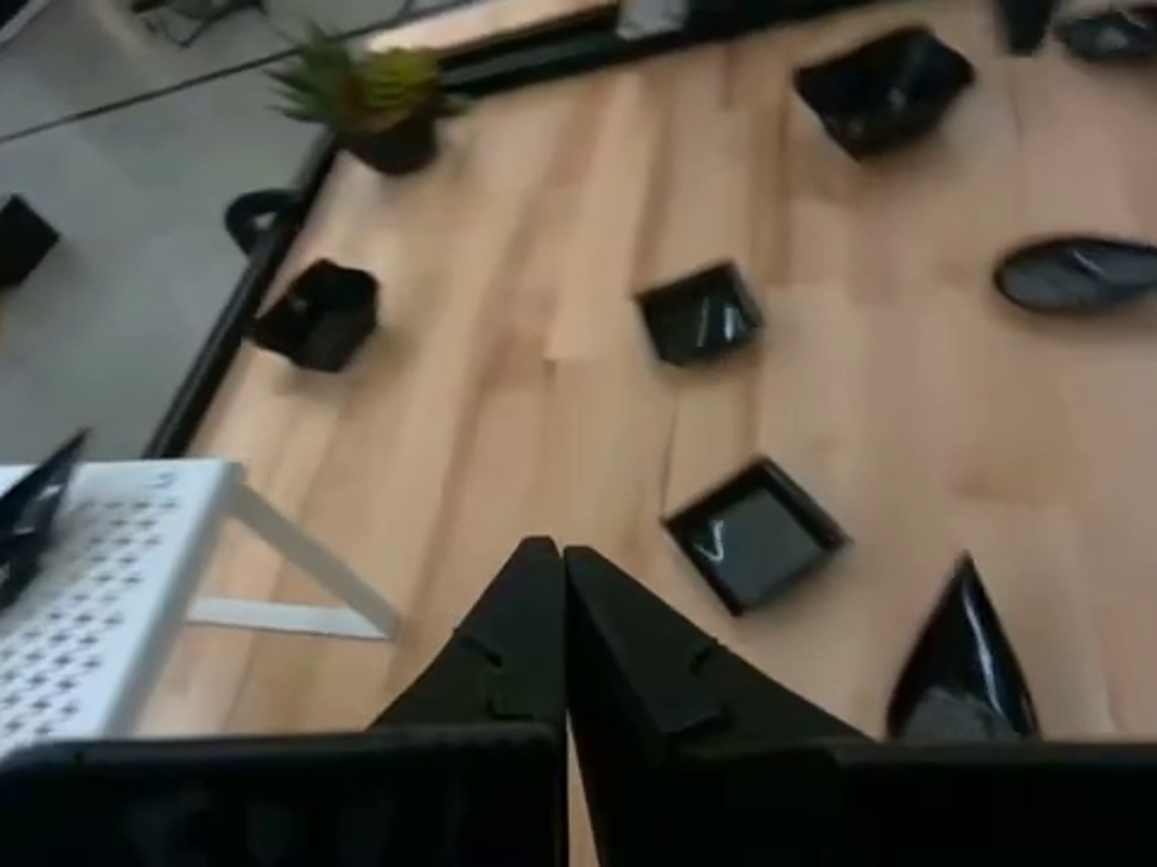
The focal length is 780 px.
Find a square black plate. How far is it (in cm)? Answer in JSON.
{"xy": [758, 538], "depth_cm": 36.4}
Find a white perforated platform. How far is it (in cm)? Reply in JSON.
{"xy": [34, 677], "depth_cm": 27.9}
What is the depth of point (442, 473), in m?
0.47
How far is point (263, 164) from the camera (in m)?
2.73
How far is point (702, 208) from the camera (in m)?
0.52
